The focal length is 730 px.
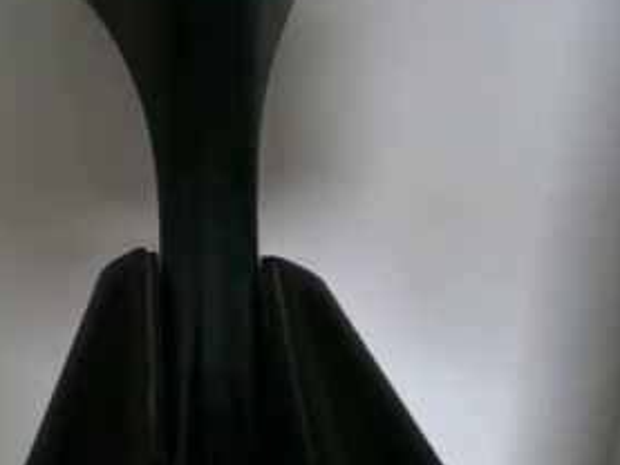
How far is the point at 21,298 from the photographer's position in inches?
6.82

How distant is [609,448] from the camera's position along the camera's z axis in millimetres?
225

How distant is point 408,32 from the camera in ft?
0.587

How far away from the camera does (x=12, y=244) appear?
171 millimetres

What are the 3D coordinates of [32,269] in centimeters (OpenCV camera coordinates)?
(-6.9, 0.9, 17.3)

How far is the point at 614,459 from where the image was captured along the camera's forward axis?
0.224m

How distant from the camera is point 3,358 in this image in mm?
175

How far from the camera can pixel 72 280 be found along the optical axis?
17.4 centimetres

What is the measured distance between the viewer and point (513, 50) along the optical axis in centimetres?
18.4

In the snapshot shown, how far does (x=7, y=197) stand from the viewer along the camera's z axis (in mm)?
168

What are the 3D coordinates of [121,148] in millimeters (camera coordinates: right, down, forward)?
(-44, -20, 169)

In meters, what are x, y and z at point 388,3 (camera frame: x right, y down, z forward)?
(0.016, -0.052, 0.178)
